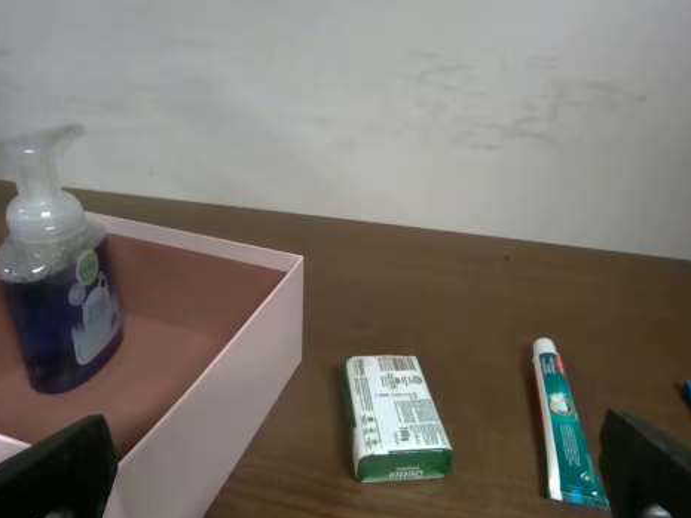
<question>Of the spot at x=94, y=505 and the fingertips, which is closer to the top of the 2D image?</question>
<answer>The fingertips are closer to the top edge than the spot at x=94, y=505.</answer>
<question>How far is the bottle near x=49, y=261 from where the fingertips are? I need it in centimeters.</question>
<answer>About 27.2 cm from the bottle near x=49, y=261.</answer>
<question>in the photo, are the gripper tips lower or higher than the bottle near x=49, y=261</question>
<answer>The gripper tips are lower in the photo.</answer>
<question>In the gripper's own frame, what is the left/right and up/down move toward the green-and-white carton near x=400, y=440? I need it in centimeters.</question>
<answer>You'd move 3.1 cm to the right and 13.8 cm down.</answer>
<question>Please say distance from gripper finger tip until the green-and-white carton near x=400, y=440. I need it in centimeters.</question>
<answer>20.0 cm.</answer>
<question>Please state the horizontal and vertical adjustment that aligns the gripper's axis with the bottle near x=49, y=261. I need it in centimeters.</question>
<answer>To center the bottle near x=49, y=261 on the tool axis, the gripper moves 18.3 cm to the left and 4.9 cm down.</answer>
